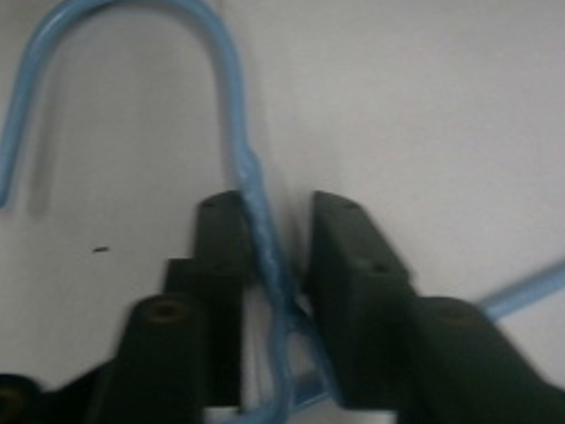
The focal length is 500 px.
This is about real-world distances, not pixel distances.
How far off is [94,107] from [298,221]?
5.3cm

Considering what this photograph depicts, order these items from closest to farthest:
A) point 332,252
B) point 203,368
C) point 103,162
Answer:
point 203,368
point 332,252
point 103,162

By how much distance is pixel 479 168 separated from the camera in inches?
4.57

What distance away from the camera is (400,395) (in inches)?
2.77

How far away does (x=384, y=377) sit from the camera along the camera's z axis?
74 millimetres

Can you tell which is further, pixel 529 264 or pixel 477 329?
pixel 529 264

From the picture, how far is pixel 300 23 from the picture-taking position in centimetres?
11.4

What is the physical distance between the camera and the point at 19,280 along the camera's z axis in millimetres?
105

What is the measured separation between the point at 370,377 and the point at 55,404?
44 mm

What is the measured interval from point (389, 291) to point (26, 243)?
0.08 metres

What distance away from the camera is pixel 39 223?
106mm

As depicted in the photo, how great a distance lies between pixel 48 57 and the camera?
0.11 m

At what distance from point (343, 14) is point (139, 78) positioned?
0.161 ft

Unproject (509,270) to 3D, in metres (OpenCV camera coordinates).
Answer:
(0.050, 0.013, 0.115)

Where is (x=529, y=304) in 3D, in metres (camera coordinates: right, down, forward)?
(0.054, 0.021, 0.116)

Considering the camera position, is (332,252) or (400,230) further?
(400,230)

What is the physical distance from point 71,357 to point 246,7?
0.09m

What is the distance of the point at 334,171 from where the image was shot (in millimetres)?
113

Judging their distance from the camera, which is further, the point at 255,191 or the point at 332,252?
the point at 255,191

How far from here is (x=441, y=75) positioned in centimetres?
11.6

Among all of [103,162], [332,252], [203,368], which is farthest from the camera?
[103,162]

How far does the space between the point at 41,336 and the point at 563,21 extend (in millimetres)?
139

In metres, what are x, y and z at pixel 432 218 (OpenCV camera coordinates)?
(0.033, 0.001, 0.115)
